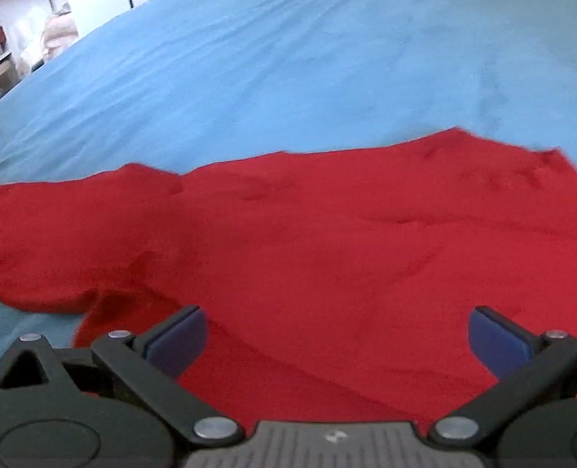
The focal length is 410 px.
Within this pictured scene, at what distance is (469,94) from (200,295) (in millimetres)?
348

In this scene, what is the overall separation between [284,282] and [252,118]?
0.217 meters

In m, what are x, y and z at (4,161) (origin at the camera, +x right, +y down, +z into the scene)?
(-0.358, -0.085, 0.412)

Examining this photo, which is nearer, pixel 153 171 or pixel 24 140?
pixel 153 171

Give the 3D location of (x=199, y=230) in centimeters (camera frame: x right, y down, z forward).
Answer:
(-6.4, -0.2, 28.6)

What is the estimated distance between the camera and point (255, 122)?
1.289ft

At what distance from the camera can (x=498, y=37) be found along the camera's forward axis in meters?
0.514

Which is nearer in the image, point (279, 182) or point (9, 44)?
point (279, 182)

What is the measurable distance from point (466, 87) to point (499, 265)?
26.8 centimetres

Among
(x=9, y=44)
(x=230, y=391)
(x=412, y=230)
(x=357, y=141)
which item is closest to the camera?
(x=230, y=391)

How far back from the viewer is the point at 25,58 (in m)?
0.884

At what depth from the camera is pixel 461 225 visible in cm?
25.9

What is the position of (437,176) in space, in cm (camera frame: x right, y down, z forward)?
(11.5, -4.5, 29.8)

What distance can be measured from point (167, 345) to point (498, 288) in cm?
19.2

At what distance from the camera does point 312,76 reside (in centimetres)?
45.7

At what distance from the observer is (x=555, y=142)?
318 mm

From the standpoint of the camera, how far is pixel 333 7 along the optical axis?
0.648 metres

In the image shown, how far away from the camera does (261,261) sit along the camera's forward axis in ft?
0.847

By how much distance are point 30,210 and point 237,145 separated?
215mm

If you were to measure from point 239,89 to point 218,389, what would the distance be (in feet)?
1.161

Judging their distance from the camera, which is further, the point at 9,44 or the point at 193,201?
the point at 9,44

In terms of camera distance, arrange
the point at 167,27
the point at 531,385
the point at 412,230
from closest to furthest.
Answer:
the point at 531,385, the point at 412,230, the point at 167,27

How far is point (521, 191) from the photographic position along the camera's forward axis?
0.903 feet
